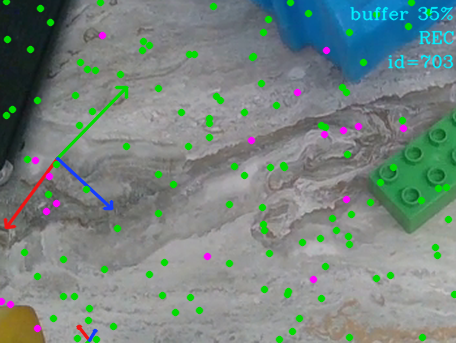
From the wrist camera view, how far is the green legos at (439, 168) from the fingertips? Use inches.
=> 6.7 inches
